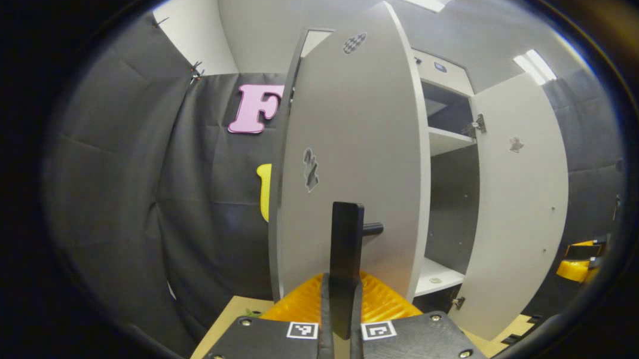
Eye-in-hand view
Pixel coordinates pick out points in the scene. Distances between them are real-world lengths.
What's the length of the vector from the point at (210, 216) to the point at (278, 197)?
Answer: 26.1 inches.
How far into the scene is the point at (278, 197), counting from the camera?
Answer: 12.2 inches.
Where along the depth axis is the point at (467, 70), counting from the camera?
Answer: 15.3 inches.
